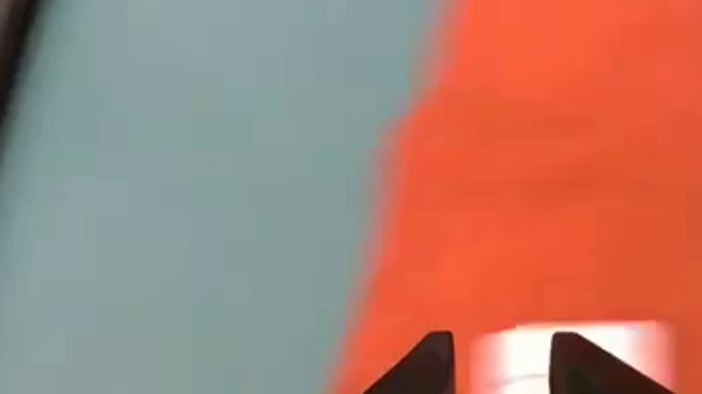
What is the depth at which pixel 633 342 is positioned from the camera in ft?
0.563

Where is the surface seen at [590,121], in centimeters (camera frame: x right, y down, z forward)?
(7.5, -2.4, 19.2)

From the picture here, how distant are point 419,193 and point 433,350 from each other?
13.3cm

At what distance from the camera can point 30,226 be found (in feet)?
1.234

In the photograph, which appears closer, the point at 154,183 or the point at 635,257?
the point at 635,257

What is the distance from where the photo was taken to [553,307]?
0.615 feet

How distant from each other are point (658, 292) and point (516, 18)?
10.6 centimetres

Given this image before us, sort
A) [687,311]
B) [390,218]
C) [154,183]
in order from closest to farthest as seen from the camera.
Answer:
[687,311]
[390,218]
[154,183]

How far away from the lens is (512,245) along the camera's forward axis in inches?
7.83

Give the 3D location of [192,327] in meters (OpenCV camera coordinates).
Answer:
(-0.069, 0.058, 0.285)

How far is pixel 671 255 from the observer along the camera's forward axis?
0.170m

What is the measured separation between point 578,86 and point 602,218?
0.044 metres

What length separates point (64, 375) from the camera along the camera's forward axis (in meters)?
0.327

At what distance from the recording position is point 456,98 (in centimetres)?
22.3

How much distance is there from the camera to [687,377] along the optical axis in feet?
0.531

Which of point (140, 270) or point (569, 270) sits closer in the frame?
point (569, 270)

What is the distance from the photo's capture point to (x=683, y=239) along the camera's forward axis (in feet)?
0.555

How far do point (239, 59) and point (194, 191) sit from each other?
6.5cm

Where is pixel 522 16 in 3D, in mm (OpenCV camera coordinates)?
(59, -62, 216)

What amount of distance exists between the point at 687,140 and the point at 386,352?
0.400 ft

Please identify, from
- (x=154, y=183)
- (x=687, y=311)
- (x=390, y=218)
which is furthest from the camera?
(x=154, y=183)

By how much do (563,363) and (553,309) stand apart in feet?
0.337

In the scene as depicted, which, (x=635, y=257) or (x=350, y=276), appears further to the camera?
(x=350, y=276)
